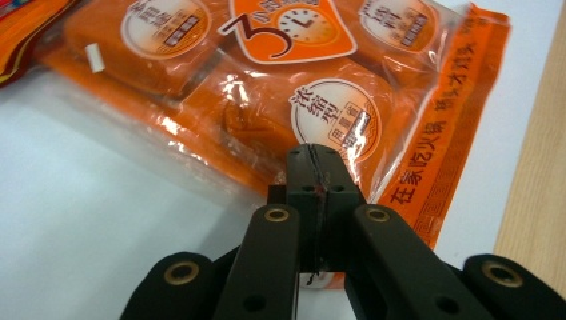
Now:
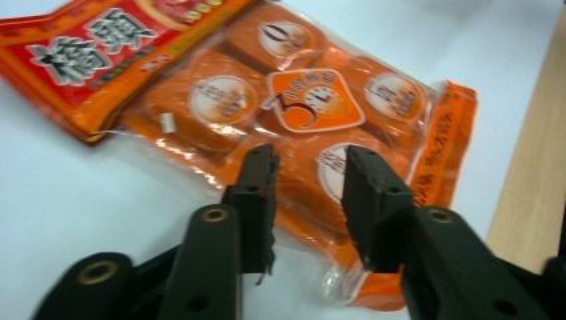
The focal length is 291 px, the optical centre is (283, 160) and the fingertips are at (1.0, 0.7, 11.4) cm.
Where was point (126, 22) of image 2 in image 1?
out of view
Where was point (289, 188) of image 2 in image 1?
[253, 138]
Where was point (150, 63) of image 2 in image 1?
out of view
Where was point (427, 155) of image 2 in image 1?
[439, 97]
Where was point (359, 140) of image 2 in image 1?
[349, 75]
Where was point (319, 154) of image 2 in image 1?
[294, 92]
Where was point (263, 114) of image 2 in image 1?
[220, 41]
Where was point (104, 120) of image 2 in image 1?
[10, 56]
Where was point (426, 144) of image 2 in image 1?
[438, 84]
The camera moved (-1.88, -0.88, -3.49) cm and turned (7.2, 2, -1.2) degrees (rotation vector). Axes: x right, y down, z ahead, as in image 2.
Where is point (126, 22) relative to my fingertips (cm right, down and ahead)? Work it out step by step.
Same point in image 1: out of view, so can't triangulate
Estimated depth ≈ 18.7 cm
Right of the camera ≈ -10.2 cm
Down from the camera ≈ -9.0 cm
From the fingertips = (right, down, depth) - fingertips = (-10.2, -9.0, 18.7) - (1.0, 0.7, 11.4) = (-11.2, -9.7, 7.3) cm
Between the fingers? no
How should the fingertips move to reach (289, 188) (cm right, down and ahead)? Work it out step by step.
Same point in image 1: (253, 138)
Lens distortion: small
Without the rotation = (253, 138) rotated by (-7.2, -2, 1.2) degrees = (243, 174)
Shift in x = 243 - 289 = -46 px
Pixels from centre = 243 - 283 = -40 px
Depth = (focal length * move right - pixels from centre * move ahead) / shift = (291 * (-1.88) - (-40) * (-3.49)) / (-46) = (-547.08 - 139.6) / (-46) = -686.68 / (-46) = 14.9 cm
Right of the camera = (x - centre x) * depth / focal length = (289 - 283) * 14.9 / 291 = 0.3 cm
Down from the camera = (y - centre y) * depth / focal length = (188 - 160) * 14.9 / 291 = 1.4 cm
From the fingertips = (right, down, depth) - fingertips = (0.3, 1.4, 14.9) - (1.0, 0.7, 11.4) = (-0.7, 0.7, 3.5) cm
Between the fingers? no
